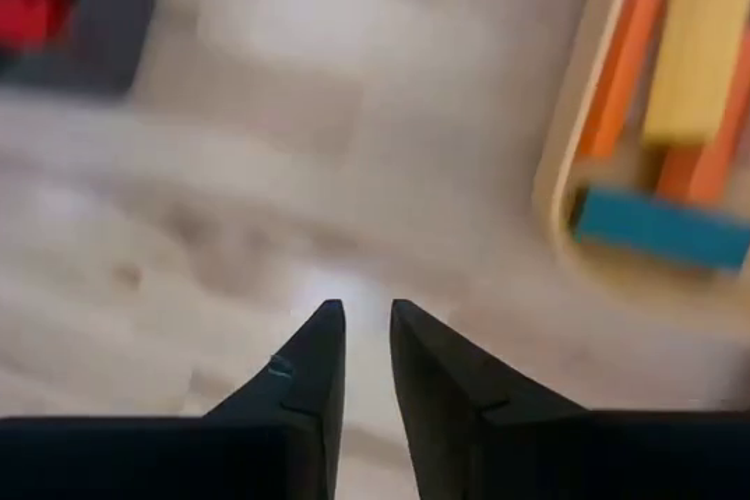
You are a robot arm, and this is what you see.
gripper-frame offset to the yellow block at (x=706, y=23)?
right 14.2 centimeters / up 7.7 centimeters / forward 10.9 centimeters
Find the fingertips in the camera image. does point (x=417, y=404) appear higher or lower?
lower
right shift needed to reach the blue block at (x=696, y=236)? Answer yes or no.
yes
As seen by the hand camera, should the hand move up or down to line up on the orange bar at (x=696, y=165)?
up
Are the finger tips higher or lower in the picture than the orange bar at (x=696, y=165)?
lower
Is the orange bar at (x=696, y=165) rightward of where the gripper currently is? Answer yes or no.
yes
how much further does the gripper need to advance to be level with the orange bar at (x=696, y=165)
10.0 centimeters
